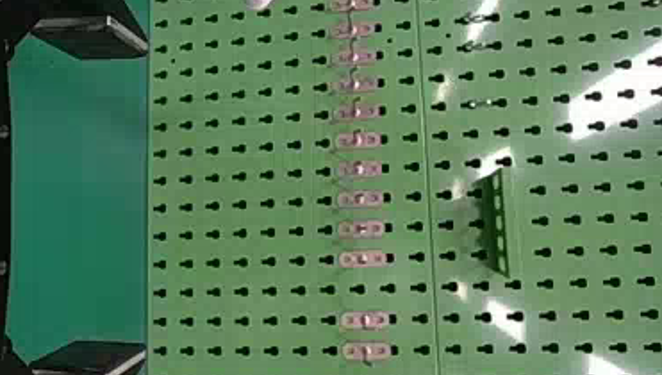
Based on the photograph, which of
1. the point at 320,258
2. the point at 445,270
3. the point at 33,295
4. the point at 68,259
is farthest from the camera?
the point at 320,258

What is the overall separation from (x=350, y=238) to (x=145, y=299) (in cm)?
37.9

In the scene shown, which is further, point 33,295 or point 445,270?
point 445,270

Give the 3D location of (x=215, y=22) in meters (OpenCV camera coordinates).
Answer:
(-0.218, -0.310, 0.733)

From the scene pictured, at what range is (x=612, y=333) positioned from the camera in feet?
1.902

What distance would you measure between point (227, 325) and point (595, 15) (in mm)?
807

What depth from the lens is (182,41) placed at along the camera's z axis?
0.723 m

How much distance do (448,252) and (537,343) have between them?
0.194 meters

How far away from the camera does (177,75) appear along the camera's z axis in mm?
717

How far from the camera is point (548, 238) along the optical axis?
60.7cm

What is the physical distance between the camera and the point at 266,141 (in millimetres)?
680

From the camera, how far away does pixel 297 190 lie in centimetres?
66.5

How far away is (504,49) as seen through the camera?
649 mm

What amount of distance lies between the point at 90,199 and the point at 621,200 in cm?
81.5

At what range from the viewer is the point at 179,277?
0.673m

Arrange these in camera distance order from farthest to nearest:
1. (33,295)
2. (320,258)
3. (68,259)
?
1. (320,258)
2. (68,259)
3. (33,295)

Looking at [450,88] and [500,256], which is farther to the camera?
[450,88]

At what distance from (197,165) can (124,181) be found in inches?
4.74

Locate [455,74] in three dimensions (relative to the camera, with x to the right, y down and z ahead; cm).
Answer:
(21.1, -19.1, 65.4)

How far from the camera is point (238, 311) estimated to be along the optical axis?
65.3 cm

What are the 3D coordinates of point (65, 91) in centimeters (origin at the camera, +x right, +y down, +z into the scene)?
(-36.5, -13.1, 53.1)

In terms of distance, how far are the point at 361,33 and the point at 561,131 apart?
1.246 feet

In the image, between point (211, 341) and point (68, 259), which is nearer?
point (68, 259)
